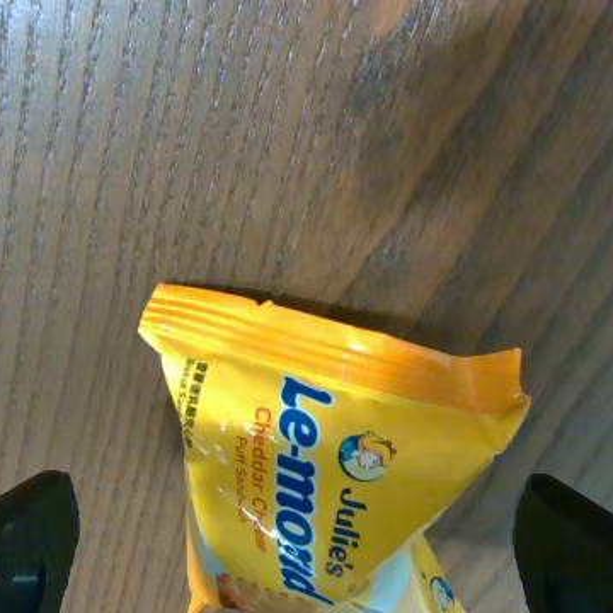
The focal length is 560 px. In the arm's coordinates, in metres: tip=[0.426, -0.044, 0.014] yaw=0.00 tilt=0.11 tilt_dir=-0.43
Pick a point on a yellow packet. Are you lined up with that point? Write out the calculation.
Yellow packet: pixel (346, 424)
Spot straight below the gripper: (286, 502)
Gap right in the image ≈ 0.010 m
Gap up in the image ≈ 0.017 m
Image right, in the arm's axes = (cos(yaw), sin(yaw)) = (cos(0.00), sin(0.00)) = (1.000, 0.000)
Image up, in the arm's axes = (-sin(yaw), cos(yaw)) = (0.000, 1.000)
Move = gap right * image right + gap up * image up = 0.010 * (1.000, 0.000) + 0.017 * (0.000, 1.000) = (0.010, 0.017) m
Target = tip + move = (0.426, -0.044) + (0.010, 0.017) = (0.436, -0.027) m
Distance to move = sqrt(0.010^2 + 0.017^2) = 0.01972 m
Lined up (within 0.02 m)? 0.01972 < 0.02, so yes
